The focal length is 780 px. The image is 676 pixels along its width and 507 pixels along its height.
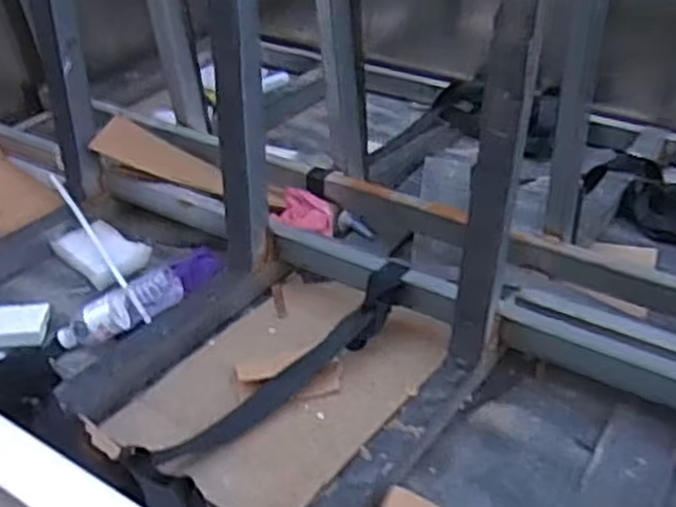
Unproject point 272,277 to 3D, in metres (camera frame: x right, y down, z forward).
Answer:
(-0.113, 0.043, 1.333)

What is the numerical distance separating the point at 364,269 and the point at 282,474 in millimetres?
382

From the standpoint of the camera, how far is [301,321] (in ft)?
4.183

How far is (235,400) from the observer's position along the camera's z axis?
3.718ft

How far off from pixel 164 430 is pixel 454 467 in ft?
1.340

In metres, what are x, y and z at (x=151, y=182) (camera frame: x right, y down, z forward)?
(-0.348, -0.131, 1.473)

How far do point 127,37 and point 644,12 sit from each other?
1.340 meters

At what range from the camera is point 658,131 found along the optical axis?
5.215ft

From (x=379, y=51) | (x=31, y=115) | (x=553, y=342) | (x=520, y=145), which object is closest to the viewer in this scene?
(x=520, y=145)

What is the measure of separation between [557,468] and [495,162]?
414 mm

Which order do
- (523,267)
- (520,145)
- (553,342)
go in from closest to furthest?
1. (520,145)
2. (553,342)
3. (523,267)

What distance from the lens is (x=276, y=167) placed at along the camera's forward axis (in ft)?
4.781

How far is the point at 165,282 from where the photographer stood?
1.232m

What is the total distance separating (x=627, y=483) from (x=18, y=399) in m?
0.792

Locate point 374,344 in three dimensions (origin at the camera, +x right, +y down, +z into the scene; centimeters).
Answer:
(5.7, 14.2, 119.8)

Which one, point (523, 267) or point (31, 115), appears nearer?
point (523, 267)

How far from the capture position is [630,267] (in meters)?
1.213

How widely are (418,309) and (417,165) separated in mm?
442

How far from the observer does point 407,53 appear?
7.707ft

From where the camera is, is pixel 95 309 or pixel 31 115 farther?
pixel 31 115

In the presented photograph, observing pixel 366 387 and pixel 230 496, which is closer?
pixel 230 496

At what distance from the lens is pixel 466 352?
1.088 meters

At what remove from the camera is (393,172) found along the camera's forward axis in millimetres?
1597
